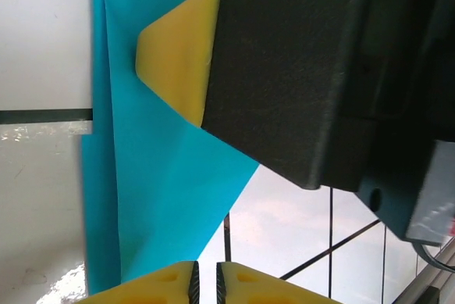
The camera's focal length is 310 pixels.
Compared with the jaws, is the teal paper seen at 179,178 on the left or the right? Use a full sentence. With respect to the fingers, the teal paper seen at 179,178 is located on the left.
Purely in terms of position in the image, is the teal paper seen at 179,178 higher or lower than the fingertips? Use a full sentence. The teal paper seen at 179,178 is higher in the image.
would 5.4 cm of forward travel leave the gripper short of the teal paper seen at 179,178 no
